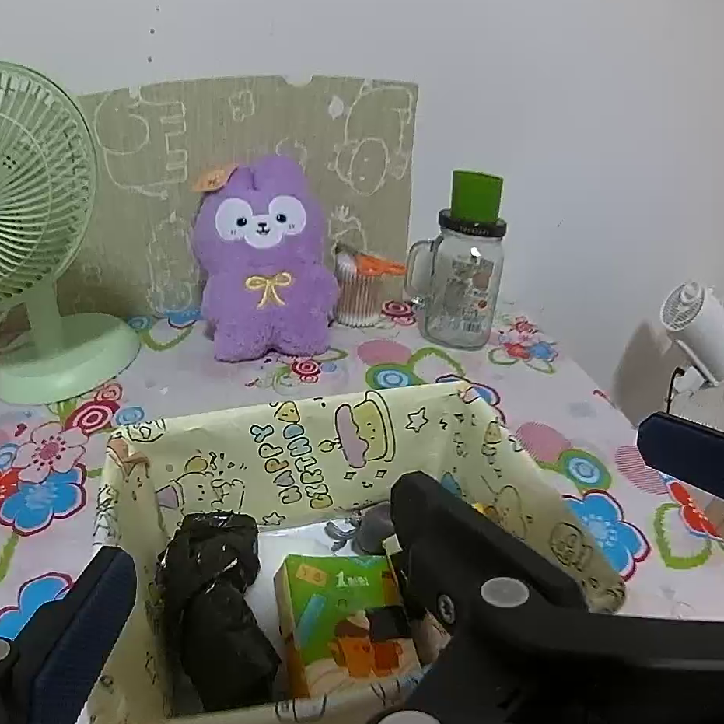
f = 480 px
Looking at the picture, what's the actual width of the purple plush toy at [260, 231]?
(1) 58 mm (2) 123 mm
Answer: 2
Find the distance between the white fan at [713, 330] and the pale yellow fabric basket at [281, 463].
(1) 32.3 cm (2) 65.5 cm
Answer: 2
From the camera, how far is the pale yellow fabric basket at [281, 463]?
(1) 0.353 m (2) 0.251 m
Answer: 2
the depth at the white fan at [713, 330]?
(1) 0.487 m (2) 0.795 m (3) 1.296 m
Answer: 1
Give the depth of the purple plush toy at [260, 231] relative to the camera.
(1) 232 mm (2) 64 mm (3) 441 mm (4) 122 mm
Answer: 3
